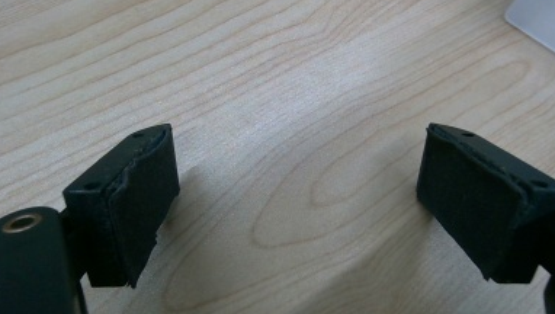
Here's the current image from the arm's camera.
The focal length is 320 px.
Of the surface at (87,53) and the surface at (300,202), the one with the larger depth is the surface at (87,53).
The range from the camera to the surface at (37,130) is 11 centimetres.
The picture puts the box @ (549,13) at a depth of 12 centimetres.
